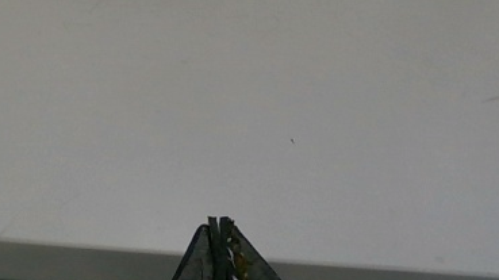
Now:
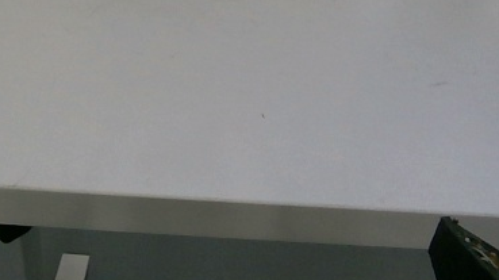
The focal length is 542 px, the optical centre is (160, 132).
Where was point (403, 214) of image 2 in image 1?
[464, 277]
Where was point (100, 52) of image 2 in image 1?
[103, 56]
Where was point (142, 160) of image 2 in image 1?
[151, 201]
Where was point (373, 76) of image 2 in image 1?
[414, 88]
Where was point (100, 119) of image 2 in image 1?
[103, 145]
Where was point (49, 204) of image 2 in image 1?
[41, 259]
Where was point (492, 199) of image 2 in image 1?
out of view
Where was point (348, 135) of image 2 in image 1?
[391, 168]
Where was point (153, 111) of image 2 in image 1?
[164, 134]
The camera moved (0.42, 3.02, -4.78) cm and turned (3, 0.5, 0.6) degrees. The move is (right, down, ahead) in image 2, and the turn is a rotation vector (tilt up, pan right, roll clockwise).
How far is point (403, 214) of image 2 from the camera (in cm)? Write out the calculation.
Match in image 1: (464, 277)
Lens distortion: small
Corrected for the turn = (464, 277) rotated by (-3, -0.5, -0.6) degrees = (464, 304)
Disparity in y = 304 - 214 = 90 px
Pixels from centre = 304 - 132 = 172 px
Depth = (focal length * move down - pixels from centre * move ahead) / disparity = (542 * 3.02 - 172 * (-4.78)) / 90 = (1636.84 - (-822.16)) / 90 = 2459 / 90 = 27.3 cm
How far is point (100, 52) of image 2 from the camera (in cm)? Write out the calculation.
Match in image 1: (103, 56)
Lens distortion: small
Corrected for the turn = (103, 56) rotated by (-3, -0.5, -0.6) degrees = (98, 85)
Disparity in y = 85 - 52 = 33 px
Pixels from centre = 85 - 132 = -47 px
Depth = (focal length * move down - pixels from centre * move ahead) / disparity = (542 * 3.02 - (-47) * (-4.78)) / 33 = (1636.84 - 224.66) / 33 = 1412.18 / 33 = 42.8 cm
